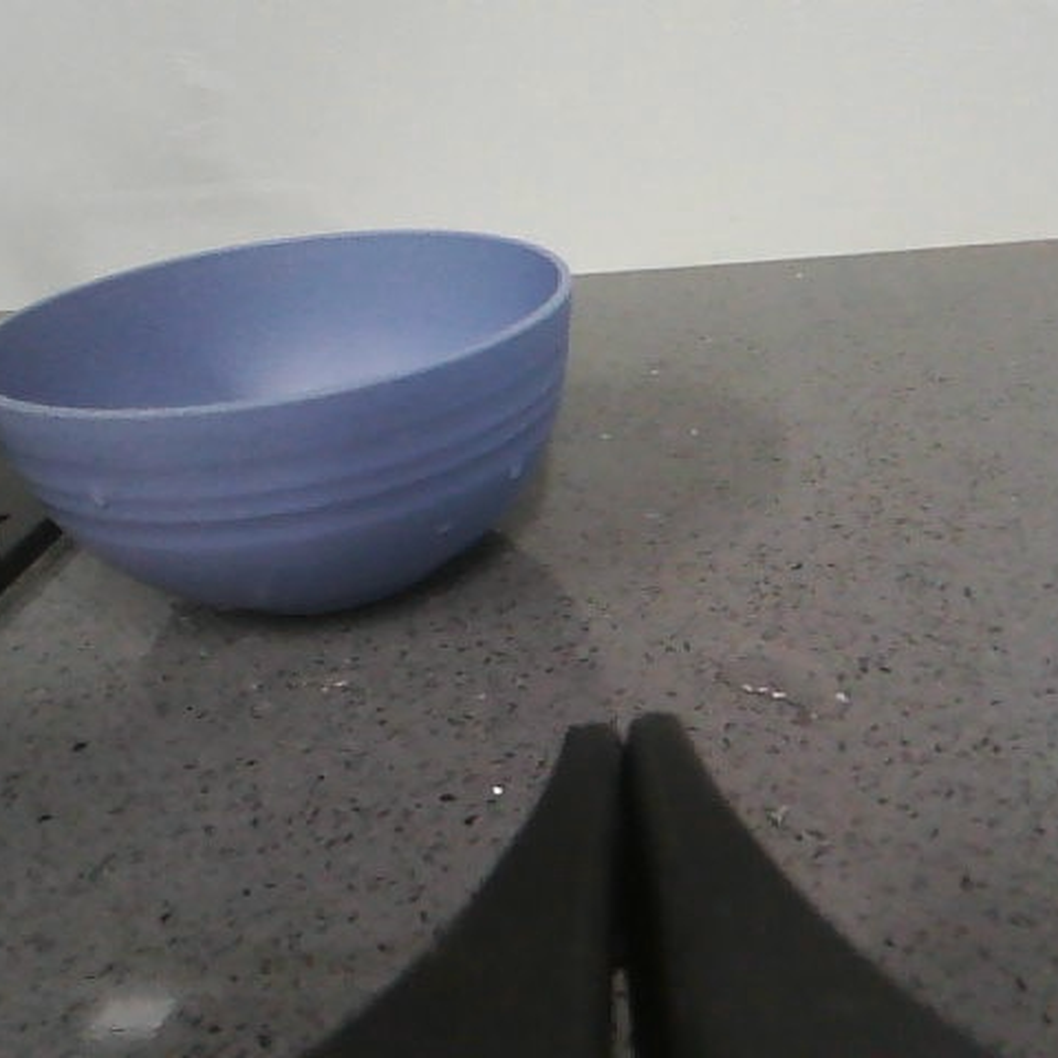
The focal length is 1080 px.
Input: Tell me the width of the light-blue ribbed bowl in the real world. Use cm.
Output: I'd put it at 12.4 centimetres.
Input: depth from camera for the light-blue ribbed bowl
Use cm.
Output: Looks like 21.5 centimetres.
